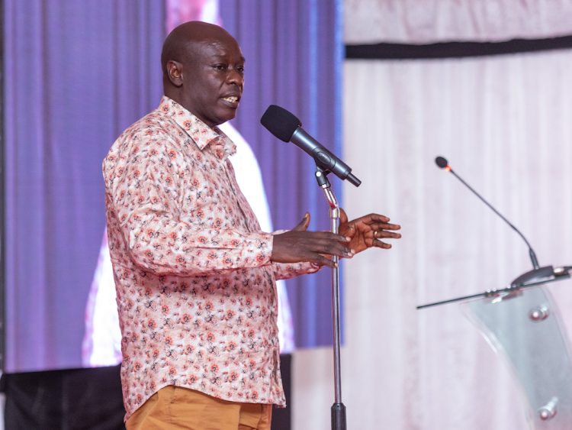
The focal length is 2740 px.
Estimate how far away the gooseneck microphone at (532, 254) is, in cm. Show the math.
Edge pixels: (436, 156), (539, 266)
Real span across the line of sight ≈ 40.7 cm
Span in pixels = √((539 - 436)² + (266 - 156)²) = 151 px
Distance from the camera = focal length · real span / span in pixels = 2740 · 40.7 / 151 = 738.5 cm
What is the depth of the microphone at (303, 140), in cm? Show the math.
Edge pixels: (262, 115), (361, 182)
Real span across the line of sight ≈ 27.9 cm
Span in pixels = √((361 - 262)² + (182 - 115)²) = 120 px
Distance from the camera = focal length · real span / span in pixels = 2740 · 27.9 / 120 = 637.0 cm
